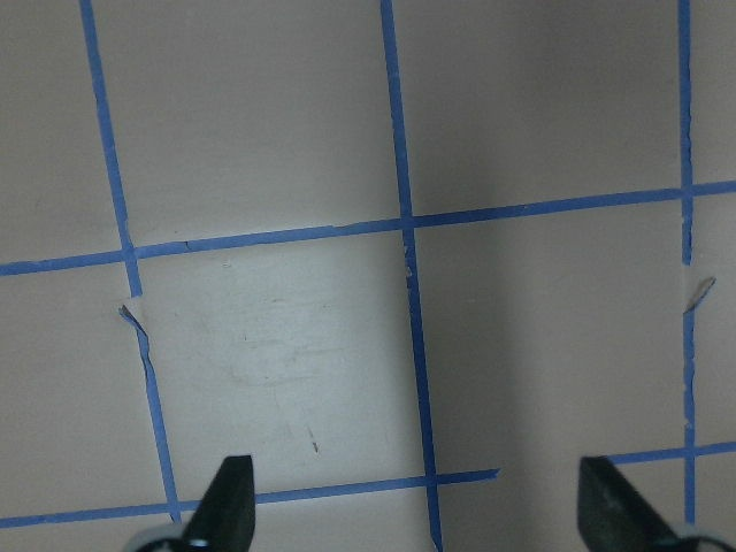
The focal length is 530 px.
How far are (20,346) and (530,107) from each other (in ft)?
1.62

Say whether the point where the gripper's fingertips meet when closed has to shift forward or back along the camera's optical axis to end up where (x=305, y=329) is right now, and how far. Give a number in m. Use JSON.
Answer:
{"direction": "forward", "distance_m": 0.315}

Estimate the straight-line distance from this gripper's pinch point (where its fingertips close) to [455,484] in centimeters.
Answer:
37.2

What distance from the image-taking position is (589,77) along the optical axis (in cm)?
44.3

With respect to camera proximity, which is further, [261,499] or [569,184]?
[261,499]

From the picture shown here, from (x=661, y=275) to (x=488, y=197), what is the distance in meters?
0.17

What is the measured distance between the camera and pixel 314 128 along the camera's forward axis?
44.7cm

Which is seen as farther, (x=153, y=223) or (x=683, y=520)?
(x=683, y=520)

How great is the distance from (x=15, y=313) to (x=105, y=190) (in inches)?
5.46

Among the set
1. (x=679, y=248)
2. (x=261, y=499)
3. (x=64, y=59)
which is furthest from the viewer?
(x=261, y=499)

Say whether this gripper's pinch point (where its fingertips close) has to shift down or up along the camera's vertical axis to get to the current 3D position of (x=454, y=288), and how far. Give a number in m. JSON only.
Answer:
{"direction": "up", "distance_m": 0.049}

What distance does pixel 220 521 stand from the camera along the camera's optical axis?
115 millimetres

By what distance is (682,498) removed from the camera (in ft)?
1.65

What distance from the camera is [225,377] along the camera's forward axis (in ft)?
1.58

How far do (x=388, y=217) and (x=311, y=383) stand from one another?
0.17 m

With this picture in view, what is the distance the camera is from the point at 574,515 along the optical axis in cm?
50.6

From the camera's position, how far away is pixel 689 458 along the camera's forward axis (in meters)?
0.50

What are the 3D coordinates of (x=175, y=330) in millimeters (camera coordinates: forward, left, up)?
(474, 174, -47)

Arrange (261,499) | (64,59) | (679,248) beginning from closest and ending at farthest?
1. (64,59)
2. (679,248)
3. (261,499)

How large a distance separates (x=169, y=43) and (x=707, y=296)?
20.08 inches

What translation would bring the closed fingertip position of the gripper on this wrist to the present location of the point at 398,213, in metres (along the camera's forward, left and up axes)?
(0.299, -0.011, 0.113)

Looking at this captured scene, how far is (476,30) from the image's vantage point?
0.44m

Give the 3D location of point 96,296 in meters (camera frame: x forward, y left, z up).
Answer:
(0.469, 0.242, -0.016)

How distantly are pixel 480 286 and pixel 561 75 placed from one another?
18.9 centimetres

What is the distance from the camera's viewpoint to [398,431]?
0.49 metres

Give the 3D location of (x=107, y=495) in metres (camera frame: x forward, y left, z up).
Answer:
(0.499, 0.247, -0.203)
